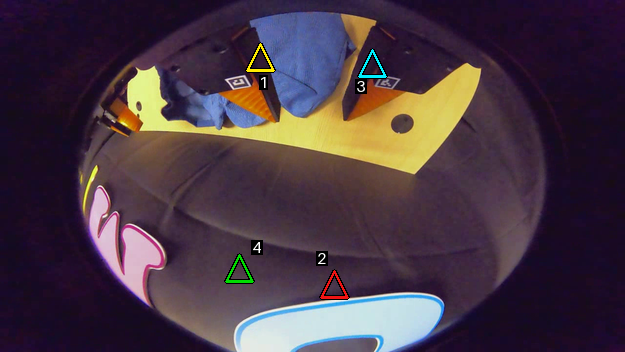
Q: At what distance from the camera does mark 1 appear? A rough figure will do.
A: 73 millimeters
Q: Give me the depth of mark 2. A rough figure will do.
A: 122 millimeters
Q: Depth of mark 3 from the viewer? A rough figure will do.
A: 63 millimeters
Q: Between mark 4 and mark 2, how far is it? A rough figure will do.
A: 104 millimeters
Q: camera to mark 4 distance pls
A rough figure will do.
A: 125 millimeters
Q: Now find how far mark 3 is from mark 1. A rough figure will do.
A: 71 millimeters
